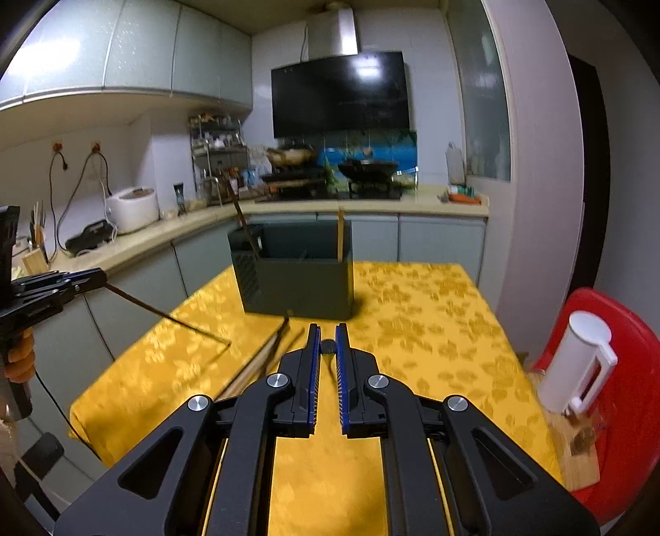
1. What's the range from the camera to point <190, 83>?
About 93.3 centimetres
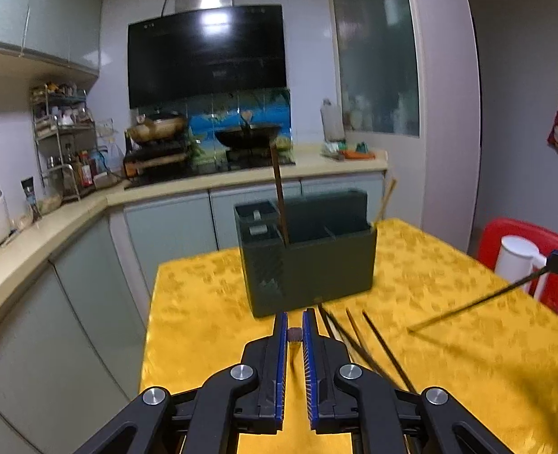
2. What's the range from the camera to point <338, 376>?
About 6.9 centimetres
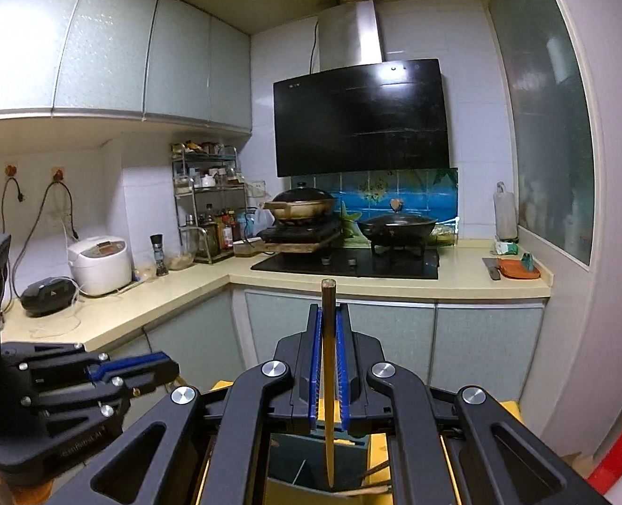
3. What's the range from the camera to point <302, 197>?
About 118.5 centimetres
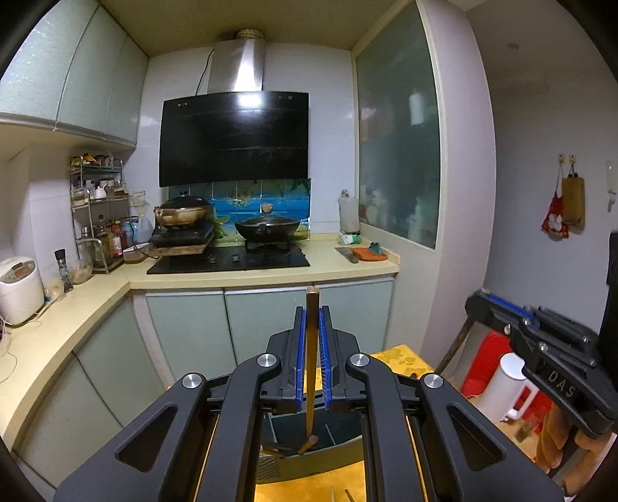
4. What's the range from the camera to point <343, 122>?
About 131.2 centimetres
